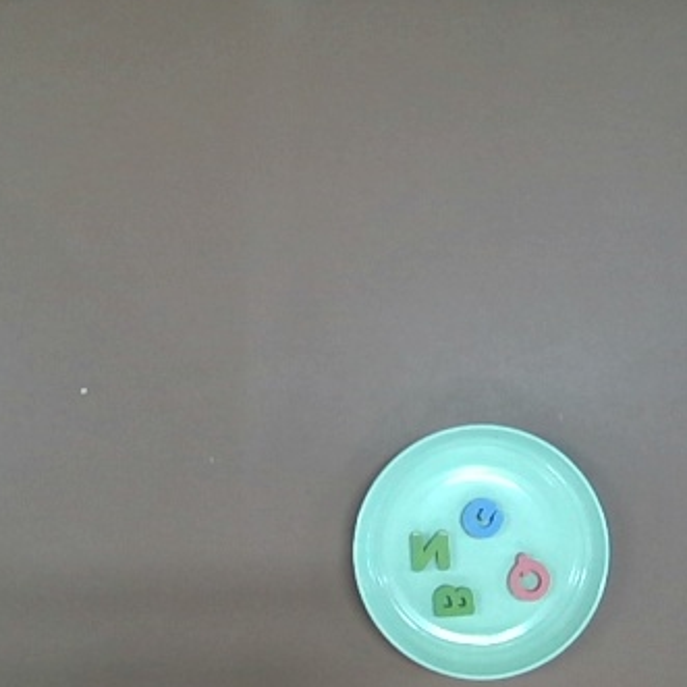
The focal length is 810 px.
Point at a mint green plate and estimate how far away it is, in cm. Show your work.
Position in the image: (482, 538)
Edges: (353, 553), (607, 553)
Size in pixels = 607 - 353 = 254 px
Physical size ≈ 19.9 cm
Depth = focal length * physical size / size in pixels = 810 * 19.9 / 254 = 63.5 cm
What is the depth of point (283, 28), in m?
0.653
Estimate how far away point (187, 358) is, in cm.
65.4
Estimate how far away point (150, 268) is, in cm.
65.5
